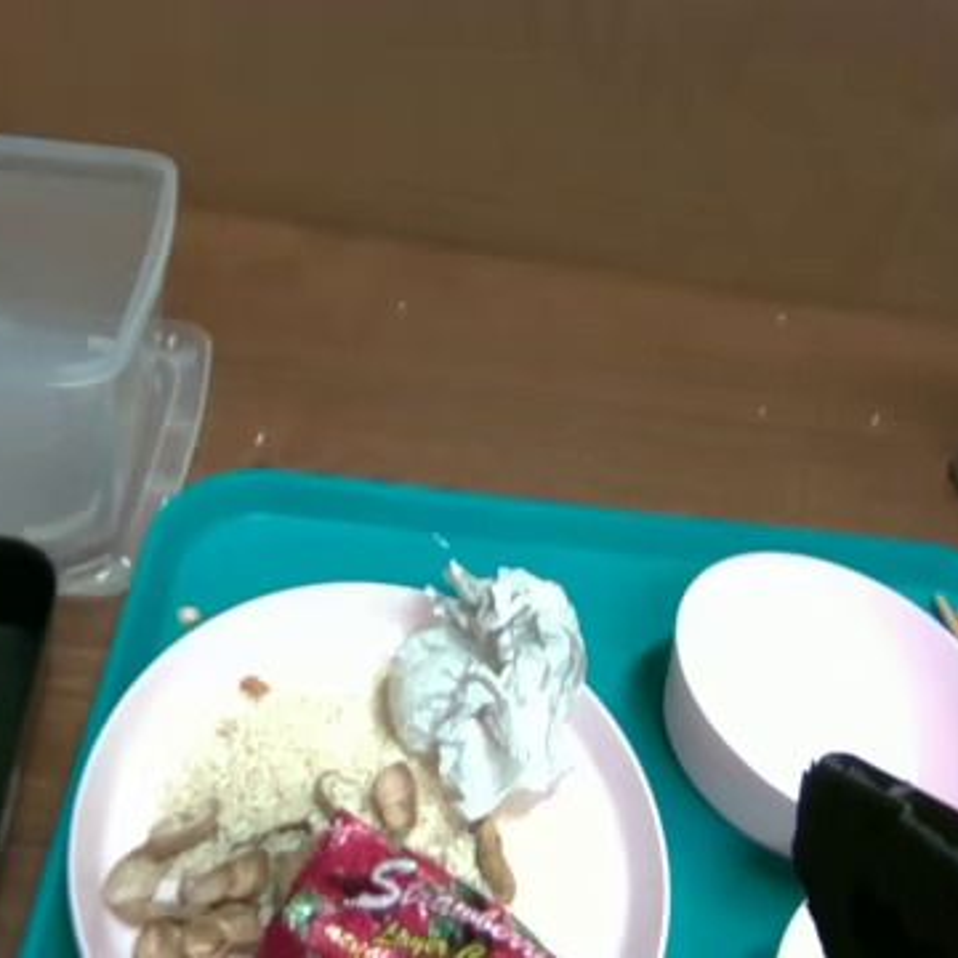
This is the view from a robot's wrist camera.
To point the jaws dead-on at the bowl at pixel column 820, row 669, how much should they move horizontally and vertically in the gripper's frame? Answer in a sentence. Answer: You'd move 17.7cm right and 15.1cm down.
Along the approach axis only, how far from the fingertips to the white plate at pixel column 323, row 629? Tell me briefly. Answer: Looks like 20.9cm.
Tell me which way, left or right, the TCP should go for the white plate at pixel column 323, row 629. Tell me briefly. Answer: Left, that's it.
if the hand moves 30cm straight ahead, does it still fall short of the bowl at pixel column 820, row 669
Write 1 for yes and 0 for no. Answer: 0
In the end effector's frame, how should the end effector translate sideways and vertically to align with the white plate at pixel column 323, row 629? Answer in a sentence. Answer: You'd move 2.5cm left and 12.9cm down.
